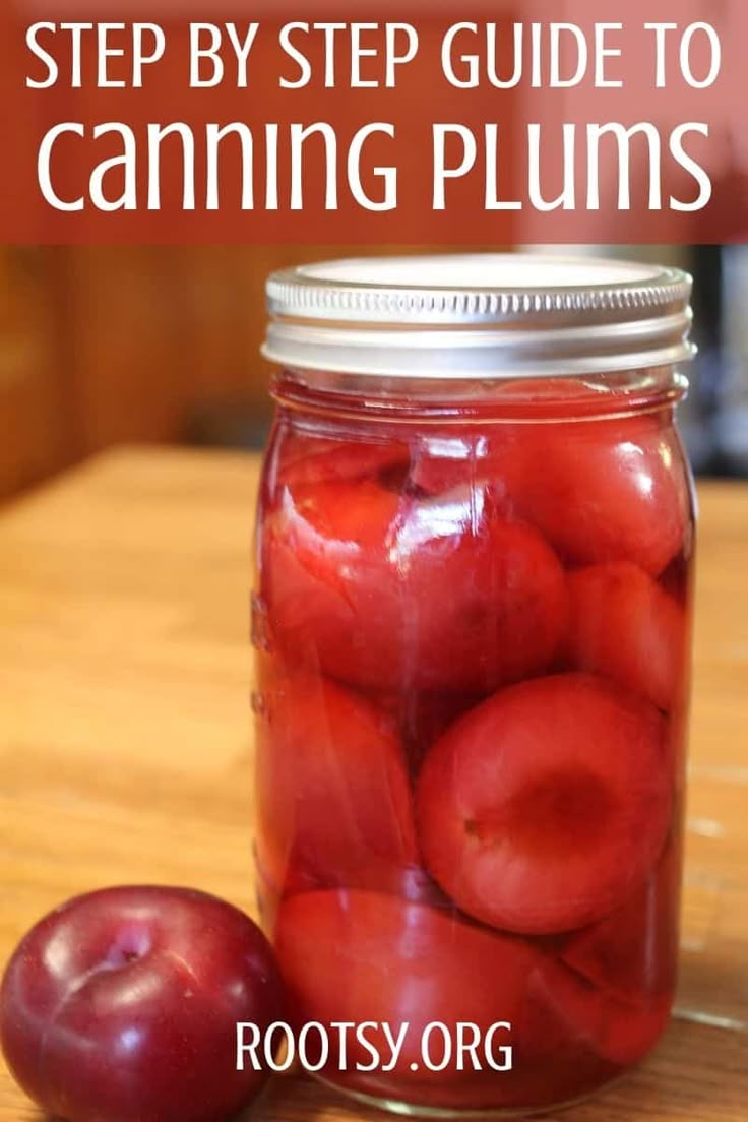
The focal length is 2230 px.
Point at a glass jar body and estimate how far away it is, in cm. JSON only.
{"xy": [473, 730], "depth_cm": 46.1}
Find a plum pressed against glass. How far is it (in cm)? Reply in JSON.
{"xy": [411, 588], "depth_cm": 46.3}
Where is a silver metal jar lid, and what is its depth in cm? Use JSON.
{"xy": [478, 314], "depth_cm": 45.3}
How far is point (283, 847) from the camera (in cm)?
49.8
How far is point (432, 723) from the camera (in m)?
0.463
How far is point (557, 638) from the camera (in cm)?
46.0
